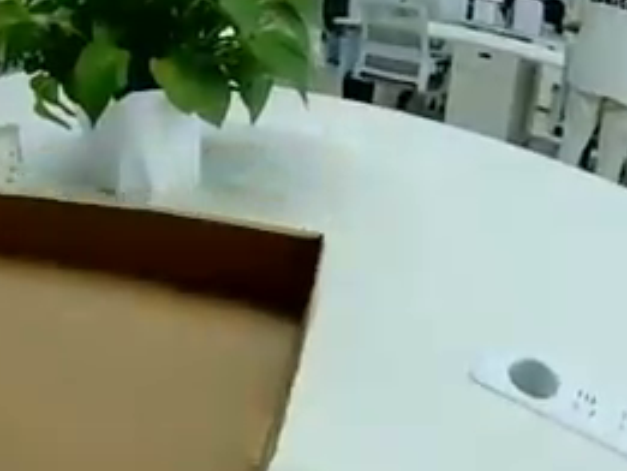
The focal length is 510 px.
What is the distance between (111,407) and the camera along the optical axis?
16.9 cm

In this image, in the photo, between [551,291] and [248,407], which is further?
[551,291]

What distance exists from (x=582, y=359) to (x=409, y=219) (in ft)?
0.799

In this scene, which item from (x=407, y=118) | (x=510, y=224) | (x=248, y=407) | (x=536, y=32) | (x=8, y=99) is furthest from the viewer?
(x=536, y=32)

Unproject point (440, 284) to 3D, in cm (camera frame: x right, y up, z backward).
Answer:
(11.4, -4.1, -44.2)

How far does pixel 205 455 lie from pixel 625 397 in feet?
1.103

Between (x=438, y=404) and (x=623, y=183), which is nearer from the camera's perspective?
(x=438, y=404)

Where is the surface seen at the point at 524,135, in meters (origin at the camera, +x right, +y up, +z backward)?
(1.378, 0.675, -3.071)

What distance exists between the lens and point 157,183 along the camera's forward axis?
1.817 ft

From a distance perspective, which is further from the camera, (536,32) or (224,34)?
(536,32)

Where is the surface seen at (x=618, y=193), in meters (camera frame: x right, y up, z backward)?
(0.506, 0.087, -0.733)

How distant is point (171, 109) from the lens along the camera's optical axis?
1.700ft

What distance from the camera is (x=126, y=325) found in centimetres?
20.4

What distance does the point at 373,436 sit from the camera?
0.944 feet

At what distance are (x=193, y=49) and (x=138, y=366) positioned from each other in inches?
14.56

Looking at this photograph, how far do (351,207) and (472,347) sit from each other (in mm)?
237

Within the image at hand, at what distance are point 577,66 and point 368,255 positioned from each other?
92.49 inches

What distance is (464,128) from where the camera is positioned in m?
2.964

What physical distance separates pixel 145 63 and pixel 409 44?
282.1cm

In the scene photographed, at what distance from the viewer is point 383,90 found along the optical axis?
3182mm

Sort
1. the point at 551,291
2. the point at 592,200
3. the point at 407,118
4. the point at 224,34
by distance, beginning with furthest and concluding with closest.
1. the point at 407,118
2. the point at 592,200
3. the point at 224,34
4. the point at 551,291

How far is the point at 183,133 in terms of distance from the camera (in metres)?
0.551

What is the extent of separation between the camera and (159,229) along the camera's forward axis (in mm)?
222
